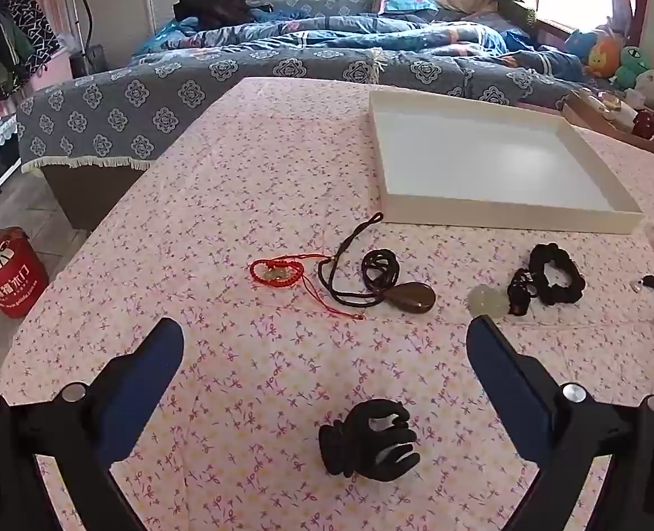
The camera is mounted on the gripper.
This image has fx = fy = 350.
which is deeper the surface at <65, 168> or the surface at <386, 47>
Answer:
The surface at <386, 47>
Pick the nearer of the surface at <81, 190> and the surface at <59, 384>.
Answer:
The surface at <59, 384>
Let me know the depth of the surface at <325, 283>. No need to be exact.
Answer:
10 inches
